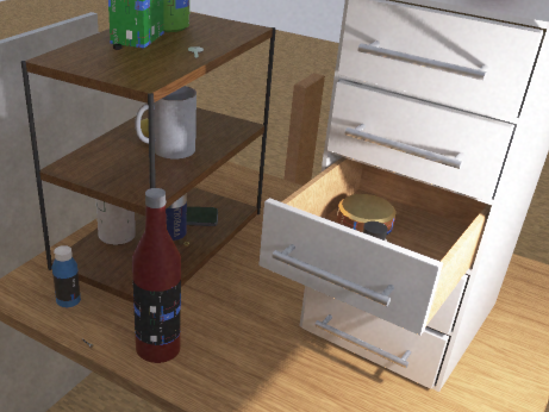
Input: depth of the can at 365,211
Report lengths in millimeters. A rough figure will do. Answer in JSON.
Output: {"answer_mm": 1023}
Input: depth of the spot at 472,299
Report lengths in millimeters. A rough figure will do. Answer in JSON.
Output: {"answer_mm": 1031}
Input: depth of the bottle at 66,278
Report lengths in millimeters. A rough figure will do. Answer in JSON.
Output: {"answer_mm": 1154}
Input: depth of the spot at 207,204
Report lengths in millimeters. A rough figure will do. Answer in JSON.
Output: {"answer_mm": 1516}
Input: depth of the spot at 48,208
Report lengths in millimeters. A rough figure will do. Answer in JSON.
Output: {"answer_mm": 1818}
Input: depth of the spot at 445,331
Report lengths in millimeters. A rough figure will do. Answer in JSON.
Output: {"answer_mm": 1026}
